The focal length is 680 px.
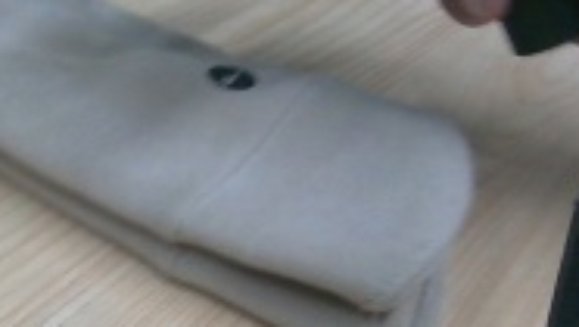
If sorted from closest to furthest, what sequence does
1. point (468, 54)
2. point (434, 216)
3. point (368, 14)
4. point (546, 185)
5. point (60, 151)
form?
point (434, 216) < point (60, 151) < point (546, 185) < point (468, 54) < point (368, 14)

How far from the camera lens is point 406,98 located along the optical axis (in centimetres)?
26.9

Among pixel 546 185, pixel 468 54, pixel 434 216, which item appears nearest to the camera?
pixel 434 216

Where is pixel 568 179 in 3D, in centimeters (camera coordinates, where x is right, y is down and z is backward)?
(8.8, 0.5, -23.5)

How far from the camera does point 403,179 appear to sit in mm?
176

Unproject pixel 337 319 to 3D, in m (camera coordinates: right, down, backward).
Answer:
(0.011, 0.037, -0.163)

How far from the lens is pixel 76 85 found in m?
0.207

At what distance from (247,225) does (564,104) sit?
0.160m

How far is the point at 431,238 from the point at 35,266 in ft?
0.336

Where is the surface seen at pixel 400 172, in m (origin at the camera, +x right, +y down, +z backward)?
(0.027, 0.003, -0.178)

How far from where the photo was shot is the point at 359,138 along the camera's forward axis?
18.7 centimetres

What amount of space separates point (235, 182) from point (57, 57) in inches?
3.30

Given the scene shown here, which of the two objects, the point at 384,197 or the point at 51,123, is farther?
the point at 51,123

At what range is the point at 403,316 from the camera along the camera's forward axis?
0.167 m

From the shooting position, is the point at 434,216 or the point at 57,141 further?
the point at 57,141

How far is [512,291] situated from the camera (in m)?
0.189

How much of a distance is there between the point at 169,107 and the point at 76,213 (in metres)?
0.042

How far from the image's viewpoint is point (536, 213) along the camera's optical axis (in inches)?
8.58

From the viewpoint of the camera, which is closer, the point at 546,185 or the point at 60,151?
the point at 60,151

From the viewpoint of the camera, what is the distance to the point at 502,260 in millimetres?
199

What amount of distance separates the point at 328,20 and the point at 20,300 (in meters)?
0.207

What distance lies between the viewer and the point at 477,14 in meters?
0.192

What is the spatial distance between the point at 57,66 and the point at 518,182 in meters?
0.153
